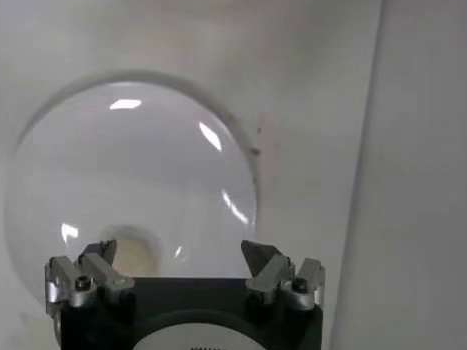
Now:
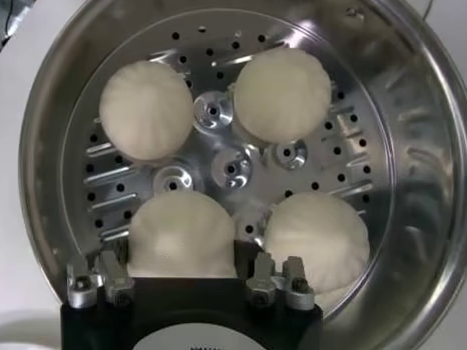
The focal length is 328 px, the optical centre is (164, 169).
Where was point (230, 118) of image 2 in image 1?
out of view
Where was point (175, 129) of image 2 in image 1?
out of view
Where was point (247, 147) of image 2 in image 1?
out of view
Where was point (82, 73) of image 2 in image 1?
out of view
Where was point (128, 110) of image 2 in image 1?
out of view
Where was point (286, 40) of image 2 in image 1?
out of view
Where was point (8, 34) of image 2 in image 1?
out of view
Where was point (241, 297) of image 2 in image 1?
on the gripper
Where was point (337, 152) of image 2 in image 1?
out of view
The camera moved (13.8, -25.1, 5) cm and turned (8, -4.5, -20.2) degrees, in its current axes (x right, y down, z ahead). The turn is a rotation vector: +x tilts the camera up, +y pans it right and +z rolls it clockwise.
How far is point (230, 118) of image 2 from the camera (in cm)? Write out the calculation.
Match in image 1: out of view, so can't triangulate
Estimated depth ≈ 28.1 cm
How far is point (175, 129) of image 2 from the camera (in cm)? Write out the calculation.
Match in image 1: out of view, so can't triangulate
Estimated depth ≈ 24.3 cm
